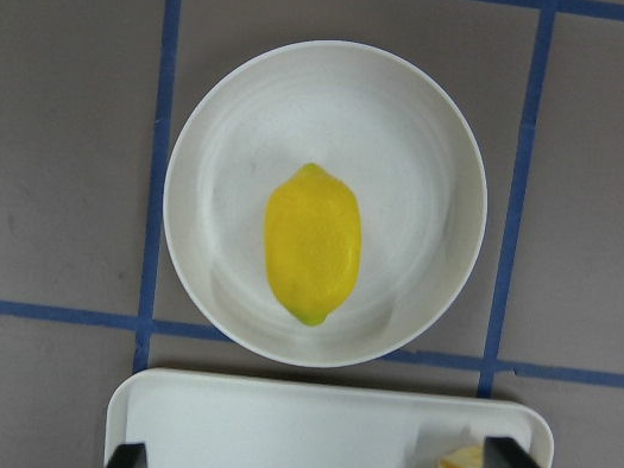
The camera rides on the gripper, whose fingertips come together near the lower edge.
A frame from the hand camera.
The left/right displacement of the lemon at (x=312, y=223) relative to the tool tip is 1.1 centimetres to the right.
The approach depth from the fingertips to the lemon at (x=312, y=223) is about 15.7 centimetres.
